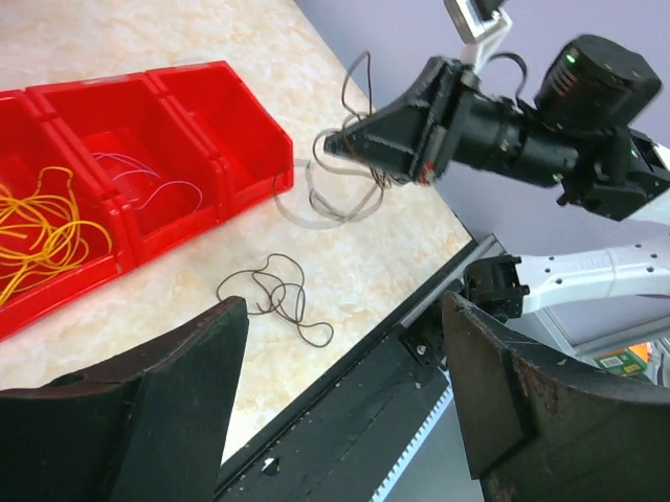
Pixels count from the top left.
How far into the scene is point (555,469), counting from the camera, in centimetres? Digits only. 6.8
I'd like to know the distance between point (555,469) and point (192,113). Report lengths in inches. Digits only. 22.9
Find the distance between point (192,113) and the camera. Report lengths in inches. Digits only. 21.7
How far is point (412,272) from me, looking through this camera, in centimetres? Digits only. 66.7
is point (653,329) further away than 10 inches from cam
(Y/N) Y
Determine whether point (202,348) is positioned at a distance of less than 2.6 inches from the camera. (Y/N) N
